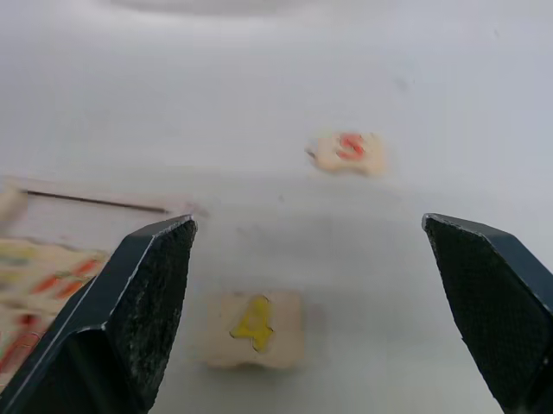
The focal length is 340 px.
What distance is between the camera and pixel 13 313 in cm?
13.2

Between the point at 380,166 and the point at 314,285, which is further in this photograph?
the point at 380,166

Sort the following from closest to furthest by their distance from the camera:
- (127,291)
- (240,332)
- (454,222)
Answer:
(127,291) < (454,222) < (240,332)

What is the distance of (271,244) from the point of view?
0.154 meters

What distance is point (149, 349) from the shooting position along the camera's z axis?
0.068 metres

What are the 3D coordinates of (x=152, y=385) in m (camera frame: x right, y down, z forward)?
(-0.026, 0.037, 0.068)

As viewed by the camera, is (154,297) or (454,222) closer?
(154,297)

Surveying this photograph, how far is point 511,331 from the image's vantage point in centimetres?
6.5

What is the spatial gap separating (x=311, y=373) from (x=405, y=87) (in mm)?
197

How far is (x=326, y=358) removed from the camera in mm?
120

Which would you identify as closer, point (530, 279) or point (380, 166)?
point (530, 279)

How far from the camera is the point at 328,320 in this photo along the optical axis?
0.130m

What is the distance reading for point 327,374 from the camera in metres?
0.114

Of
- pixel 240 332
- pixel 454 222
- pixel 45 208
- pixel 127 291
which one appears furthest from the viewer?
pixel 45 208

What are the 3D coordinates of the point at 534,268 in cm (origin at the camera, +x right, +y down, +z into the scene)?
(4.9, 1.3, 6.5)

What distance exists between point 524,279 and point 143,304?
2.84 inches

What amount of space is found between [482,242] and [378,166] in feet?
0.373

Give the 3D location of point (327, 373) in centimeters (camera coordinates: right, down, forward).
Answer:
(1.7, 5.7, 11.5)

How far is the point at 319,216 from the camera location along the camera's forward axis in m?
0.163

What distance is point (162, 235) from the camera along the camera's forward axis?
78mm

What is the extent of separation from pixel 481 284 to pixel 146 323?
7.1cm

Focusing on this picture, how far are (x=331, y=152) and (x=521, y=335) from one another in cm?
14.2

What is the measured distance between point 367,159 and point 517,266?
128mm
